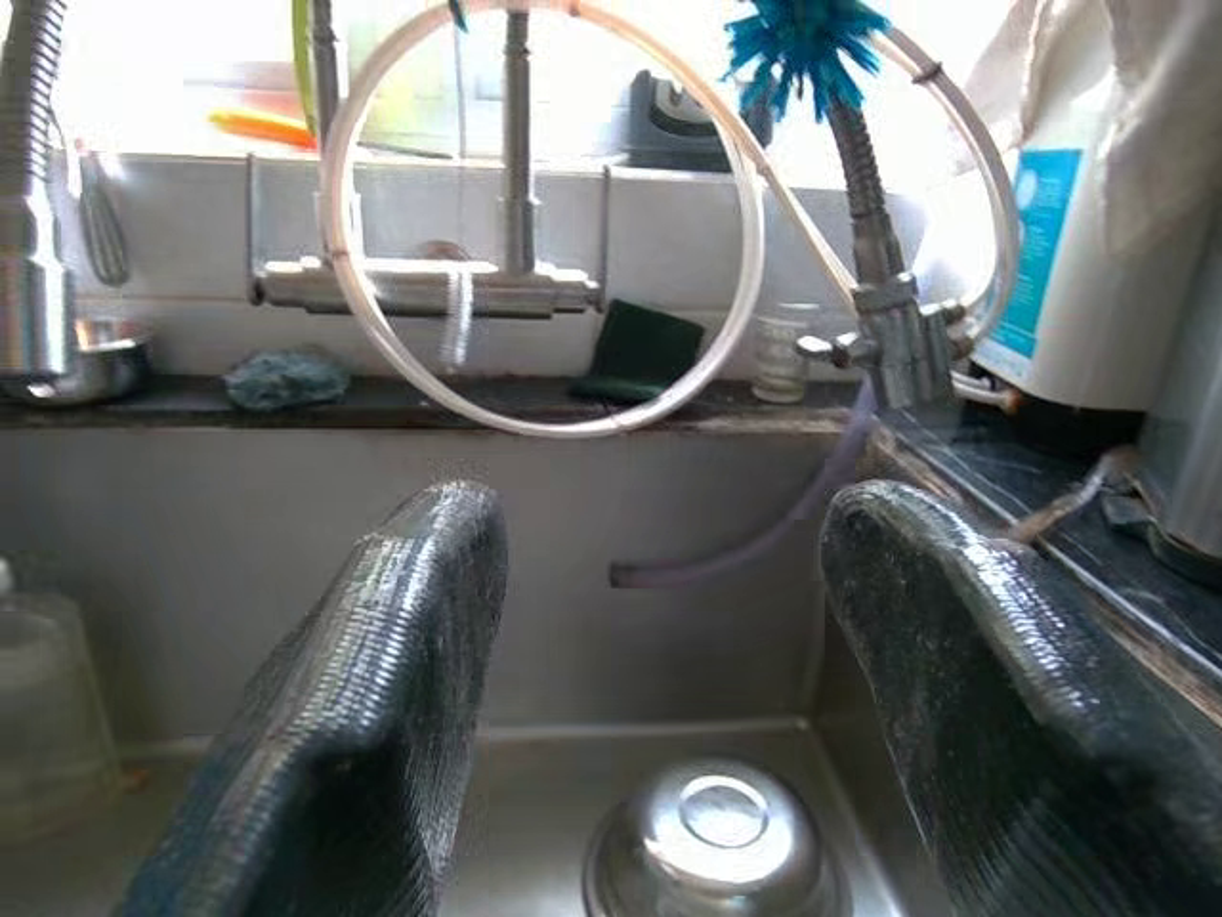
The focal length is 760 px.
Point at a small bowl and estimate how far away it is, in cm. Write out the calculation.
Pixel: (715, 841)
Edge pixels: (596, 838), (818, 838)
Size in the image = 818 - 596 = 222 px
Physical size ≈ 12.1 cm
Distance from the camera = focal length · physical size / size in the image = 760 · 12.1 / 222 = 41.4 cm
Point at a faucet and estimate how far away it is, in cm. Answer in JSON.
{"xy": [35, 281], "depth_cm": 22.8}
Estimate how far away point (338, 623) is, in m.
0.063
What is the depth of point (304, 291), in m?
0.402
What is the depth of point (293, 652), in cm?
6.3
